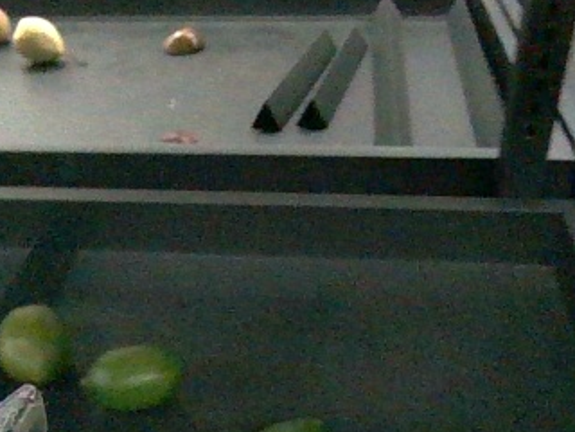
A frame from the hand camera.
> I'd like the distance from the camera to the spot at pixel (333, 382). Use cm. Answer in a sentence.
In camera coordinates, the spot at pixel (333, 382) has a depth of 67.3 centimetres.
> Work out how far the spot at pixel (565, 373) is from the spot at pixel (541, 240). Use cm. Answer in a sentence.
In the real scene, the spot at pixel (565, 373) and the spot at pixel (541, 240) are separated by 17.9 centimetres, point to point.
> Depth to the spot at pixel (114, 366), please. Use cm. Answer in a sentence.
As far as I can tell, the spot at pixel (114, 366) is 59.1 centimetres from the camera.
> How far into the scene is the spot at pixel (331, 391), counting from the camera? Use cm. Answer in a sentence.
From the viewpoint of this photo, the spot at pixel (331, 391) is 66.4 centimetres away.
